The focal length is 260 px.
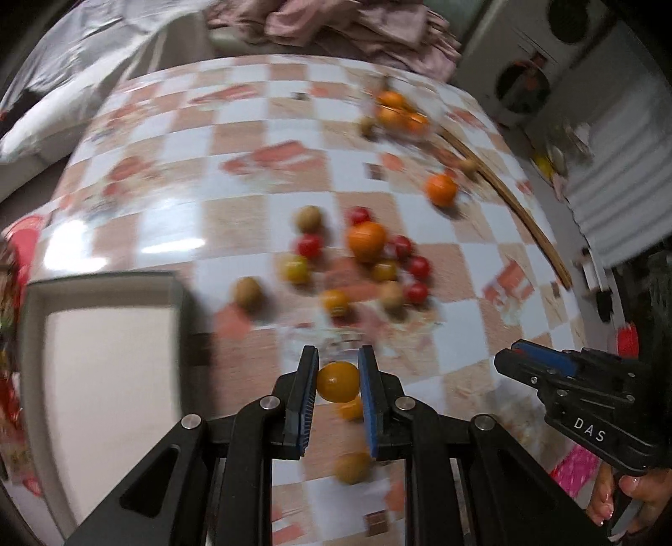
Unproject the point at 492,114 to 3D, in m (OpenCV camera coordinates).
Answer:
(0.906, -1.011, 1.069)

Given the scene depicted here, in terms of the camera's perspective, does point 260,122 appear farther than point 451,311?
Yes

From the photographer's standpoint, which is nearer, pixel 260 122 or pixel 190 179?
pixel 190 179

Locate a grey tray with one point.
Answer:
(101,290)

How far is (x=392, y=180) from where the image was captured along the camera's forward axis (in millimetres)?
270

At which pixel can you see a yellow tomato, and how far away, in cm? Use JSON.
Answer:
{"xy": [338, 381], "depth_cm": 10.9}

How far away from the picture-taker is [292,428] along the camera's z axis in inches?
2.61

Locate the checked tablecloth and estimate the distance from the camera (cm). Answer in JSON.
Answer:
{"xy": [235, 177], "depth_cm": 23.0}

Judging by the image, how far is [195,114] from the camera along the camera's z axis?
251 mm

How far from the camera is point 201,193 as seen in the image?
0.22m

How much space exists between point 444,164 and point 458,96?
29.3 centimetres

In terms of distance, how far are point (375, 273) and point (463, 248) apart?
4.70 inches

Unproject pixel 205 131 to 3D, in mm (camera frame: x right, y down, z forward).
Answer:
(-162, -189, 243)

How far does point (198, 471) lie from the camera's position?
0.04 metres

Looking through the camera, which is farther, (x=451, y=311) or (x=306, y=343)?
(x=451, y=311)

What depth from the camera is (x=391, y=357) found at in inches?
8.07

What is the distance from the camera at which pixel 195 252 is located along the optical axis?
7.80 inches

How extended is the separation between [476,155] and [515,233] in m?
0.14

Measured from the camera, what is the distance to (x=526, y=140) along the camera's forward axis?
1.68 m

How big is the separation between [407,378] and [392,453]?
150mm
